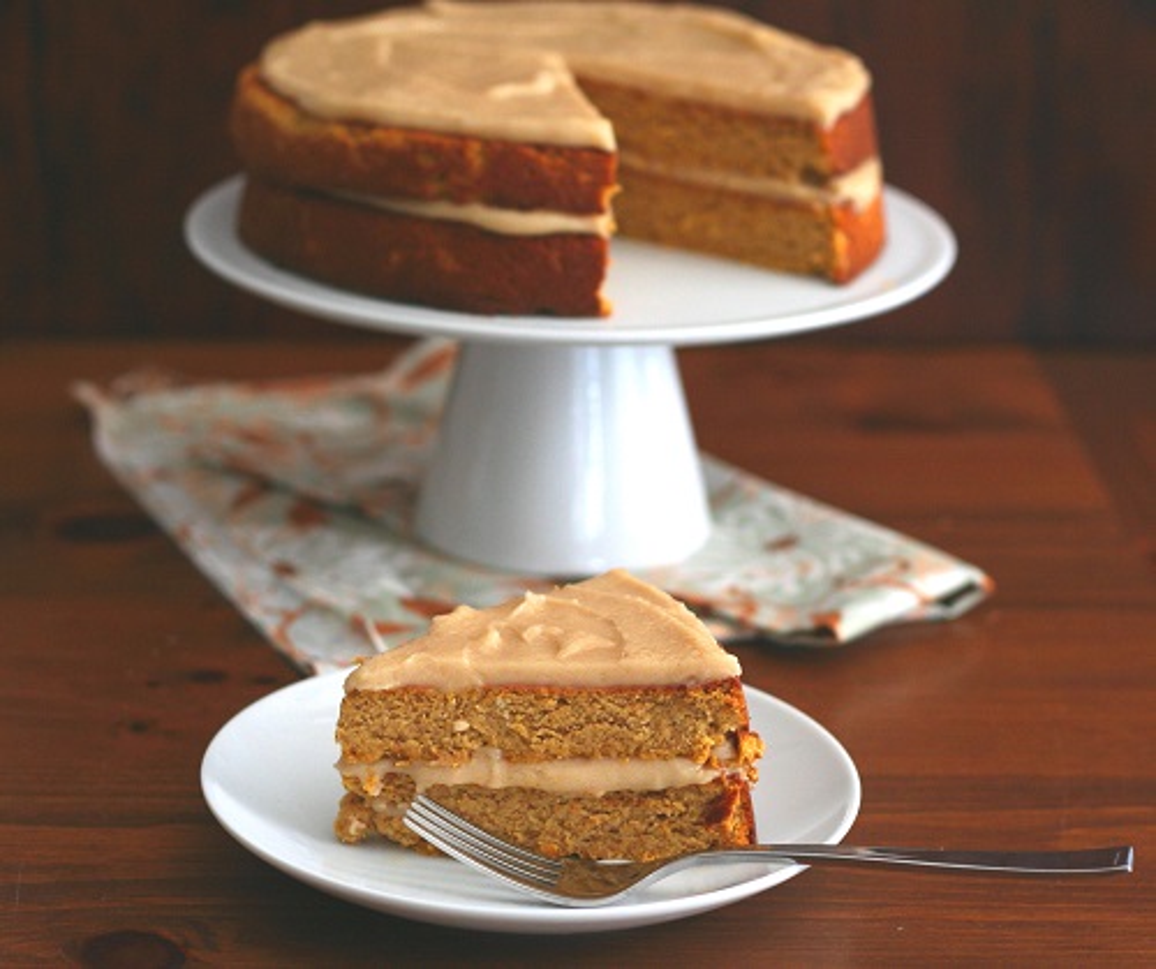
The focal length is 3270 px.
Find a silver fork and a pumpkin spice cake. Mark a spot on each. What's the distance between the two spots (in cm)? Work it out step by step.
Silver fork: pixel (648, 873), depth ≈ 83.9 cm
Pumpkin spice cake: pixel (558, 725), depth ≈ 85.8 cm
Difference across the image ≈ 4.3 cm
Depth difference = 85.8 - 83.9 = 1.9 cm
Distance = √(difference across the image² + depth difference²) = √(4.3² + 1.9²) = 4.7 cm
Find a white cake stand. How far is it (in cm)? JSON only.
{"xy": [588, 387], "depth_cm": 109.3}
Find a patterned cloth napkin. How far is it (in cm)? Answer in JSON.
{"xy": [368, 570], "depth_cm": 109.0}
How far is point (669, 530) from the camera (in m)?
1.106
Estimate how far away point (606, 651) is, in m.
0.865
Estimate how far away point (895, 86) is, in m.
1.355
